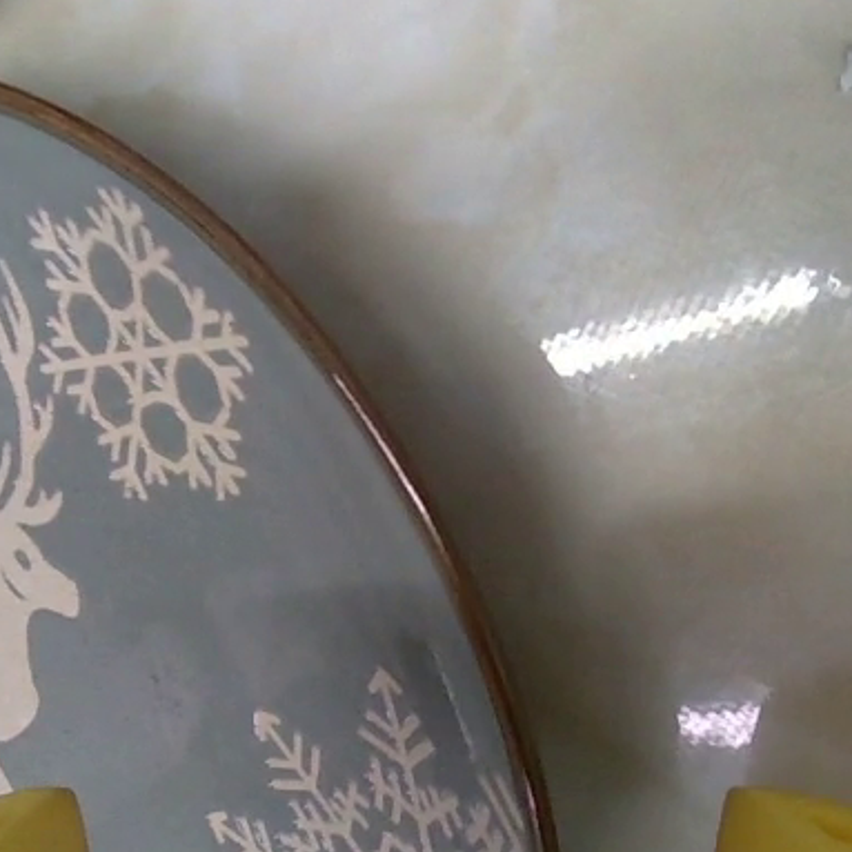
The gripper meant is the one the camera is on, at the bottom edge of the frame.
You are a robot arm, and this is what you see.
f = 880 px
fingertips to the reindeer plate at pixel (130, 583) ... 2.4 in
